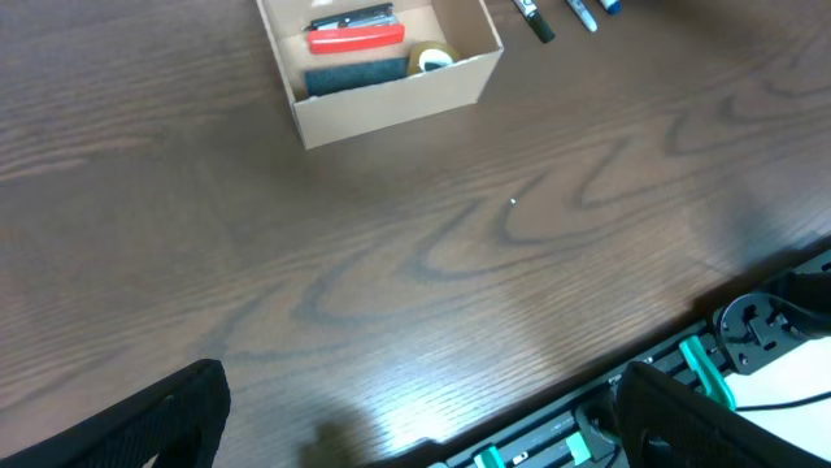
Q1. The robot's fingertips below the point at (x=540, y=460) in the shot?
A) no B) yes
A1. A) no

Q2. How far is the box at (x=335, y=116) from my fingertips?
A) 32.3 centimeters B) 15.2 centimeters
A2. A) 32.3 centimeters

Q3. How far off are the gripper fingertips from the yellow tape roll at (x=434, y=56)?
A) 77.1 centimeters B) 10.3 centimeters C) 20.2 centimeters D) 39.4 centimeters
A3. D) 39.4 centimeters

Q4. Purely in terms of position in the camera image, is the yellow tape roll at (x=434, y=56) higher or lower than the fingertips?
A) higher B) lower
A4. A) higher

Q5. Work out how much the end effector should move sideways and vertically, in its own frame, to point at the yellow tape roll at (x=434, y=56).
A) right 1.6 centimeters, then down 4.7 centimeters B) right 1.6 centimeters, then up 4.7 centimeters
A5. B) right 1.6 centimeters, then up 4.7 centimeters

